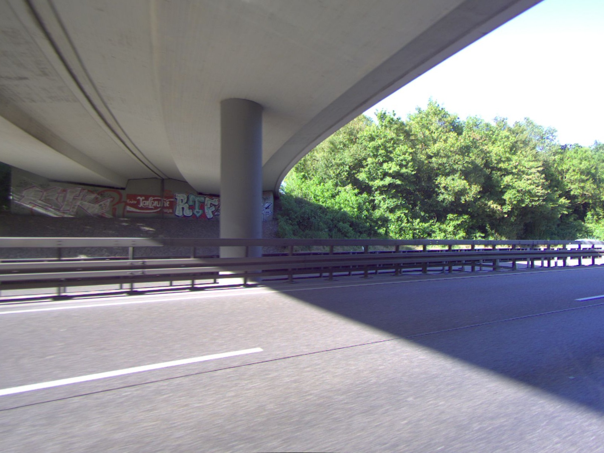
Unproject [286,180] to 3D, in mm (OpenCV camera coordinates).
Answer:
(-1880, -5390, 45239)

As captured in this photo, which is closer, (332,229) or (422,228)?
(332,229)

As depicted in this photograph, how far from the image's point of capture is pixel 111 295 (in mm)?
7313

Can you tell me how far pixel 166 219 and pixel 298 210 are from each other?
483 inches

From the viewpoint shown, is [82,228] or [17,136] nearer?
[17,136]

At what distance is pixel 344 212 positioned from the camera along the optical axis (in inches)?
1280

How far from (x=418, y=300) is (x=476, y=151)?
1487 inches

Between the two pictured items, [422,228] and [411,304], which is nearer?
[411,304]

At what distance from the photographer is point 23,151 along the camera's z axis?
18.2 meters

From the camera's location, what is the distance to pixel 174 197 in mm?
30201

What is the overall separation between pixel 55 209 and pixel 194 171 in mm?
11210

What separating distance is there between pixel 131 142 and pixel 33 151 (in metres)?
4.40

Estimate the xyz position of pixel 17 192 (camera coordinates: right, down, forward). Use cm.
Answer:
(-1909, -218, 2476)

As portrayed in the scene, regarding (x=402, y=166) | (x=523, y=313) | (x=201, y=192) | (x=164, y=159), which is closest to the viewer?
(x=523, y=313)

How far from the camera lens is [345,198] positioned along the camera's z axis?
34.4 meters

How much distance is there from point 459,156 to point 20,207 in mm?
37504

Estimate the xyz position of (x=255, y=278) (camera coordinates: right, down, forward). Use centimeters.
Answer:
(-127, 136, 1008)

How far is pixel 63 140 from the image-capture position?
17.7 metres

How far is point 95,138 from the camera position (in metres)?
18.4

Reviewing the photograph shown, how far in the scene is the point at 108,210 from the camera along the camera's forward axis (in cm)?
2764

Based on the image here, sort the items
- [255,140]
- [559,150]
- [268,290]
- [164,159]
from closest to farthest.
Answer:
[268,290]
[255,140]
[164,159]
[559,150]

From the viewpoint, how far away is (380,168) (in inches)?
1431

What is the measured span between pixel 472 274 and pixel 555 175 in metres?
50.7
